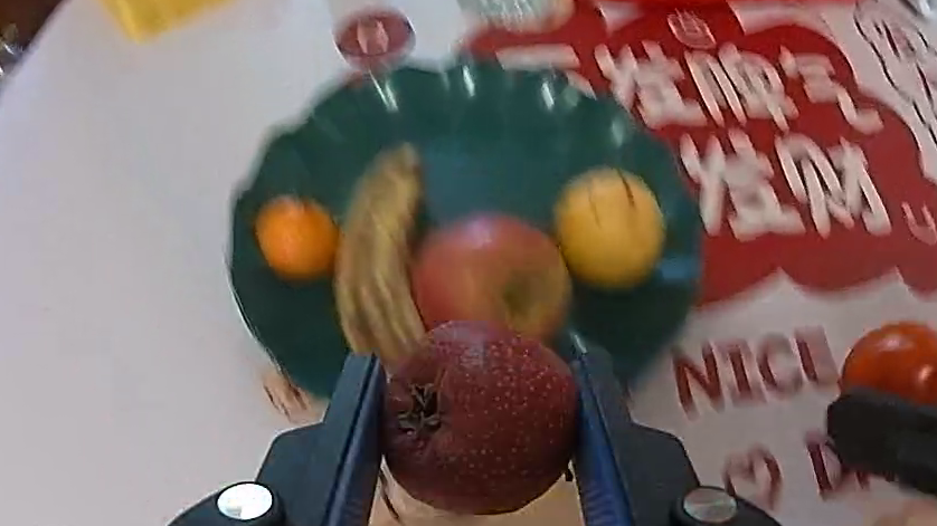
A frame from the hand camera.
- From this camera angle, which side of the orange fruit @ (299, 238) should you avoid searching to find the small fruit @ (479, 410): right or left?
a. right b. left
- b
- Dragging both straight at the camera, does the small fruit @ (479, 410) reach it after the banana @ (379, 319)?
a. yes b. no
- b
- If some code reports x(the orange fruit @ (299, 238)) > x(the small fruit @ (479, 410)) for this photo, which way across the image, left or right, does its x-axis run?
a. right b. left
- b
